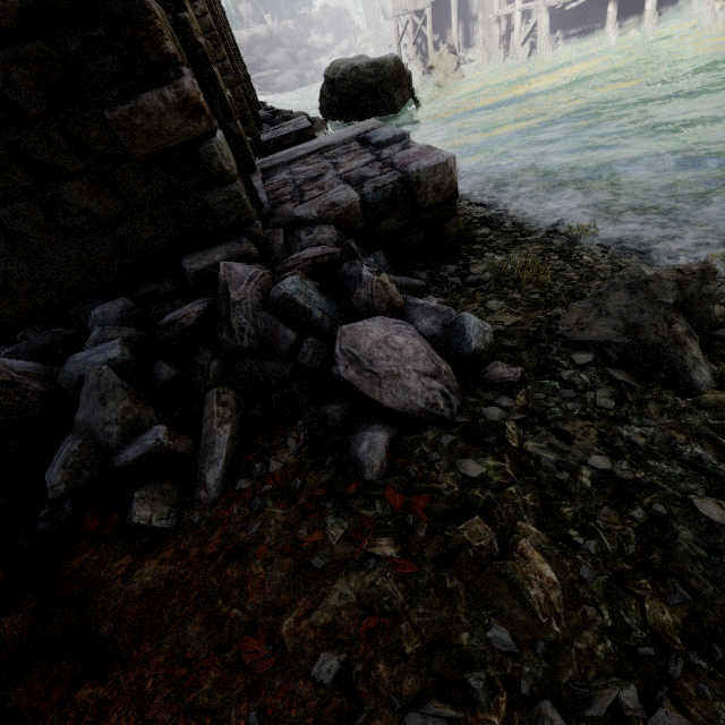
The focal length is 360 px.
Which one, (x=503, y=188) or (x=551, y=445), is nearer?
(x=551, y=445)

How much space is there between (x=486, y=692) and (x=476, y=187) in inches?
328

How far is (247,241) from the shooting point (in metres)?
3.44

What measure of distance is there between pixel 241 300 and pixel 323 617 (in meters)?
2.20

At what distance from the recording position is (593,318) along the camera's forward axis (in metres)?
3.17

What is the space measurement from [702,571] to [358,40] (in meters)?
98.9

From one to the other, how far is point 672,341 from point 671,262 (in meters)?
2.22

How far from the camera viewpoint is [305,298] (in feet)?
9.70

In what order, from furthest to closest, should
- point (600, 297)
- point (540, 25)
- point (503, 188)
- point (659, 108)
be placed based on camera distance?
point (540, 25), point (659, 108), point (503, 188), point (600, 297)

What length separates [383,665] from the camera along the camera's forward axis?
4.61ft

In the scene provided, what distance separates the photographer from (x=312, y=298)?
9.89 ft

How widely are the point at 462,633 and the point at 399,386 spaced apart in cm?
133

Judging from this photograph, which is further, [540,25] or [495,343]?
[540,25]

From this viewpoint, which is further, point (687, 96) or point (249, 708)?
point (687, 96)

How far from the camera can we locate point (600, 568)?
5.34 feet

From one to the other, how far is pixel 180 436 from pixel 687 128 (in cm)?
1246

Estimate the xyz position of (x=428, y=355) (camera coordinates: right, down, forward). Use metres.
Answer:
(0.47, -0.05, 2.55)

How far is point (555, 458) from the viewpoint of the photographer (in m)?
2.12

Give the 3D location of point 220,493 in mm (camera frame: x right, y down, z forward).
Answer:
(-822, 756, 2096)

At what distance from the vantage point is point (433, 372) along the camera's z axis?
2.46m

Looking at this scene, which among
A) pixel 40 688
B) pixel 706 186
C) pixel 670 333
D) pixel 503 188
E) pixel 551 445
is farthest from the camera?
pixel 503 188

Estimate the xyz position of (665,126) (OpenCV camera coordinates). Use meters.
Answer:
(7.54, -5.88, 9.02)

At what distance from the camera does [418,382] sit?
2.39m
